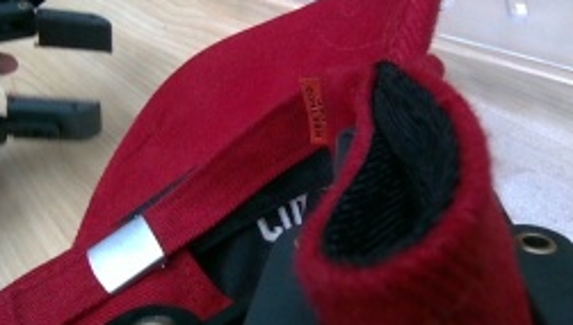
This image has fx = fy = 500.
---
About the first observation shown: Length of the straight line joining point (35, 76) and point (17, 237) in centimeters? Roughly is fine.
16cm.

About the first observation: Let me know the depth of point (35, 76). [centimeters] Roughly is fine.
42cm.

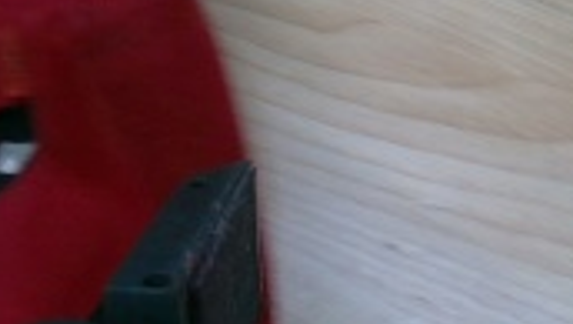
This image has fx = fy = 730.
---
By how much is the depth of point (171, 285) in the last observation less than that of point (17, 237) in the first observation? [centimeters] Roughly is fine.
25cm.

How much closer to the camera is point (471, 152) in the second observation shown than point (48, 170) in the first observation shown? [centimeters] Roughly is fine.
14cm.

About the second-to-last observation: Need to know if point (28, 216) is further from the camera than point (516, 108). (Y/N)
Y.

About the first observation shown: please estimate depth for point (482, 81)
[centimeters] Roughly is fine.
24cm.

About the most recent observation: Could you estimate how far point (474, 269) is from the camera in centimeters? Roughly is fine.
18cm.

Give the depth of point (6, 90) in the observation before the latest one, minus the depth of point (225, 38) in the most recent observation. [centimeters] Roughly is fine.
18cm.

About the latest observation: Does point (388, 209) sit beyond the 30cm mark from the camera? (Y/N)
N.

